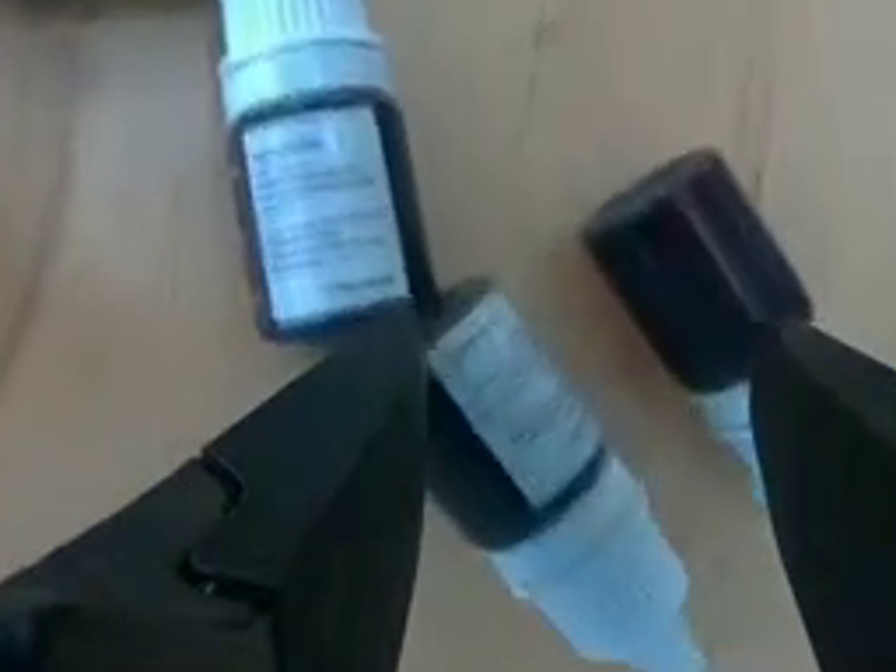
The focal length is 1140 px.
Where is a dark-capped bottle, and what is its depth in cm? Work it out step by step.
Location: (694, 271)
Edge pixels: (664, 362), (795, 275)
Size in the image = sqrt((795 - 664)^2 + (362 - 275)^2) = 157 px
Actual size ≈ 1.8 cm
Distance from the camera = focal length * actual size / size in the image = 1140 * 1.8 / 157 = 13.1 cm
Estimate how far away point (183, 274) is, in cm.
12.3
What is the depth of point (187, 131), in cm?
12.6
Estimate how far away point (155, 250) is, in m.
0.123
